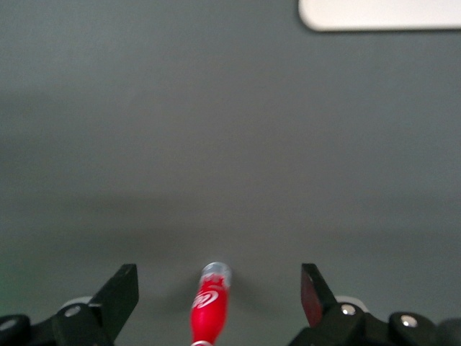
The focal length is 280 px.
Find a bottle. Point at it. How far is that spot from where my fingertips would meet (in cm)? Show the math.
Where the fingertips would meet: pixel (216, 268), depth ≈ 15.5 cm
Bottle: pixel (209, 313), depth ≈ 38.6 cm
Forward = object depth - fingertip depth = 38.6 - 15.5 = 23.1 cm
Right of the fingertips ≈ -2.5 cm
Down from the fingertips ≈ 14.2 cm
Distance = √(forward² + right² + down²) = √(23.1² + (-2.5)² + 14.2²) = 27.2 cm
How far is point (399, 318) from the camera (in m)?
0.089
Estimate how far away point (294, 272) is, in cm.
49.7
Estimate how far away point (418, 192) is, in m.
0.452
